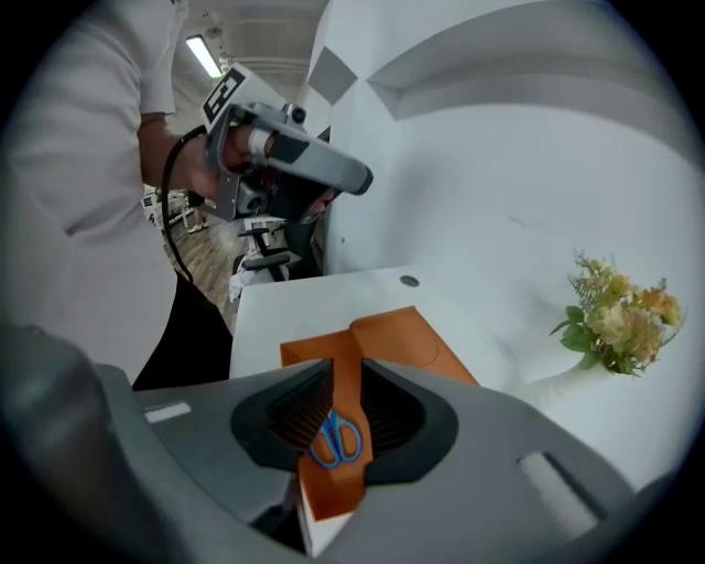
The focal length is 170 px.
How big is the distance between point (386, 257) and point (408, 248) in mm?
172

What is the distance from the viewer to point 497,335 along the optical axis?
0.35 metres

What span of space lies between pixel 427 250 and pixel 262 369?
59.9cm

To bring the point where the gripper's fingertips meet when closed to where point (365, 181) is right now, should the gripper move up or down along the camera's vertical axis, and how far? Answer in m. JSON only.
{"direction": "up", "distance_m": 0.122}

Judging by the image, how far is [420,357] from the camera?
0.24 meters

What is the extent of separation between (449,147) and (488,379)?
634 millimetres

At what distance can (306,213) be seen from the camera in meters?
0.16

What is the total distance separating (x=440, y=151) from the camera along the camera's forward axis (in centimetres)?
42.6

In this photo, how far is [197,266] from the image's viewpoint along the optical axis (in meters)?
1.77

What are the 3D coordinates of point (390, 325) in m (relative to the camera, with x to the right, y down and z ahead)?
(0.071, 0.085, 0.290)

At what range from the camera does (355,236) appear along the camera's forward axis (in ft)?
2.68

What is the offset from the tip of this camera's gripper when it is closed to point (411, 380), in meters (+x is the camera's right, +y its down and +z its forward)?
(0.037, -0.002, -0.034)

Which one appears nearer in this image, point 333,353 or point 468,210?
point 333,353

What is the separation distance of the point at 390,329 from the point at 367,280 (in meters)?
0.26

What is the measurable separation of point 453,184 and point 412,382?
56.1 cm

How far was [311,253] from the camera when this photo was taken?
109.9 centimetres

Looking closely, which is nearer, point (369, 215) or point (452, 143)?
point (452, 143)

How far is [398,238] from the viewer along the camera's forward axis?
720 mm

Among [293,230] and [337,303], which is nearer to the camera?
[337,303]

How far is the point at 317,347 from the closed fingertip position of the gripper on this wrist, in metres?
0.17

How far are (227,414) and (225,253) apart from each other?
9.140 ft

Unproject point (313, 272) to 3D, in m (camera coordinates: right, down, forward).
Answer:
(-0.262, -0.042, 1.136)

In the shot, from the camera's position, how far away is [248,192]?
123mm

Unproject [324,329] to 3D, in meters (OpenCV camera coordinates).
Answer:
(-0.057, 0.110, 0.345)

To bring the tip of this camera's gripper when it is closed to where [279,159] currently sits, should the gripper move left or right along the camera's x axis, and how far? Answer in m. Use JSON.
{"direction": "left", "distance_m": 0.042}

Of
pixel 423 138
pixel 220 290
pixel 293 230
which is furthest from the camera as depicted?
pixel 220 290

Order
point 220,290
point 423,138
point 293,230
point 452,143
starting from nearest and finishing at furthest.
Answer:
point 452,143
point 423,138
point 293,230
point 220,290
